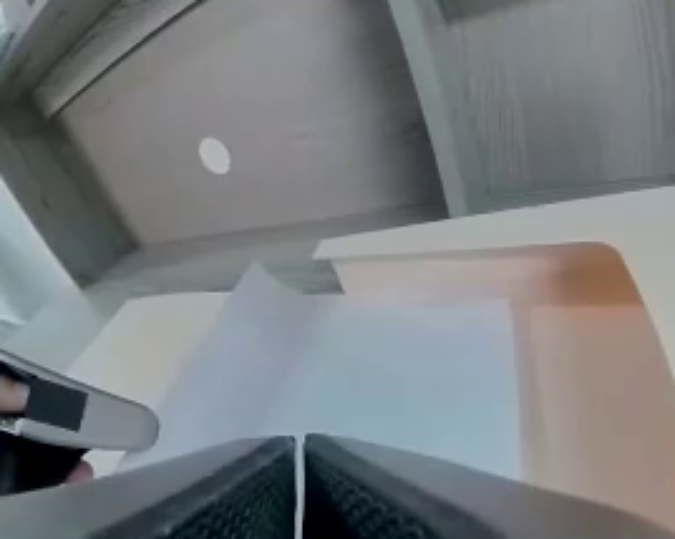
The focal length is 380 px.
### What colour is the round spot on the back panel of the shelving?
The round spot is white.

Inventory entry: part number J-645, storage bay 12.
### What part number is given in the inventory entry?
J-645

### Can you tell if the sheet near [363, 366] is closer to the camera than pixel [487, 431]? True or false?
false

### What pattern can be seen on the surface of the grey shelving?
The grey shelving has a wood-grain pattern.

### Along the viewing direction, how far away is pixel [240, 419]? In cm, please. Digits only.
24.2

### So how far away from us is pixel [635, 389] in this picture? In cm, please. Digits only.
16.5

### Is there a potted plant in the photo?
No, there isn't.

